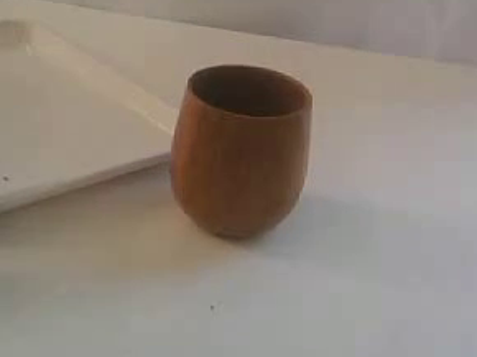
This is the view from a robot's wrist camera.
Q: If the white tray at pixel x=35, y=120 had to go to where the wooden cup at pixel x=242, y=132 is, what would the move be in the camera's left/right, up/down and forward/back directions?
A: right: 12.8 cm / down: 2.9 cm / back: 13.8 cm
B: left: 12.8 cm / up: 2.9 cm / back: 13.8 cm
C: right: 12.8 cm / up: 2.9 cm / back: 13.8 cm
D: left: 12.8 cm / down: 2.9 cm / back: 13.8 cm
A: A
Q: Would the robot find the wooden cup narrow enough for its fingers, which open to 10 cm?
A: No
B: Yes
A: B
